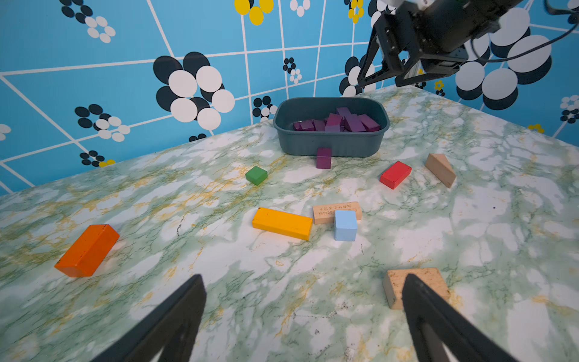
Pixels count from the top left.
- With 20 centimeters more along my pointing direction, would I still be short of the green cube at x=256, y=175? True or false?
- True.
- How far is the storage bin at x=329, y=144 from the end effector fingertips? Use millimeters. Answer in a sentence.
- The separation between the fingertips and the storage bin at x=329, y=144 measures 339 millimeters.
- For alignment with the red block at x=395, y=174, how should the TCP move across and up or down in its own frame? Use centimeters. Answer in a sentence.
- The alignment correction needed for the red block at x=395, y=174 in the tool frame is 17.8 centimeters to the right and 9.0 centimeters down.
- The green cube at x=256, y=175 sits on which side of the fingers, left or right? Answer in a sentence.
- Relative to my fingers, the green cube at x=256, y=175 is on my left.
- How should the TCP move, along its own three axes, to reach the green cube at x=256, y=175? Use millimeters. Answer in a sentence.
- Using the gripper's own axes, the move from the fingertips to the green cube at x=256, y=175 is 82 millimeters to the left, 97 millimeters down and 281 millimeters forward.
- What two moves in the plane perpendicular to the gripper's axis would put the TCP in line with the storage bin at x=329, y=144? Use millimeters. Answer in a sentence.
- To center the storage bin at x=329, y=144 on the tool axis, the gripper moves 62 millimeters to the right and 56 millimeters down.
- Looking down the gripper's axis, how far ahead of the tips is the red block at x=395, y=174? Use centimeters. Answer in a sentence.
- To be level with the red block at x=395, y=174, the gripper must still advance 27.0 centimeters.
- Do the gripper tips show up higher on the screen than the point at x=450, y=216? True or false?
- False.
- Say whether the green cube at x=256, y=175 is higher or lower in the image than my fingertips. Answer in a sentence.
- In the image, the green cube at x=256, y=175 appears higher than the fingertips.
